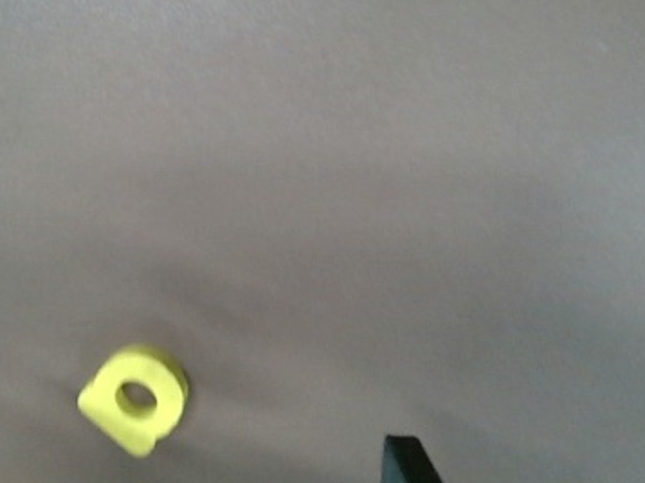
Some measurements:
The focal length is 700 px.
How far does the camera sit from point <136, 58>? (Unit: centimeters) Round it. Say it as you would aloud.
seventeen centimetres
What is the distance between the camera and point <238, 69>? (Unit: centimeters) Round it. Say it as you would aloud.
seventeen centimetres
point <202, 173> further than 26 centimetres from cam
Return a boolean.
false
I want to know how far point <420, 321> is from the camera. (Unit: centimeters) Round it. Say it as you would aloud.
nineteen centimetres
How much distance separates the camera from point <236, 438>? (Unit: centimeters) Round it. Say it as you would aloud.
nineteen centimetres
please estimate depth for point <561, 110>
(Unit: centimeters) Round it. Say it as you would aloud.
eighteen centimetres
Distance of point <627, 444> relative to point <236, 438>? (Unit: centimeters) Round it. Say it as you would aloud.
ten centimetres
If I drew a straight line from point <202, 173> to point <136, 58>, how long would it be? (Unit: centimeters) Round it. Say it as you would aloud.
three centimetres
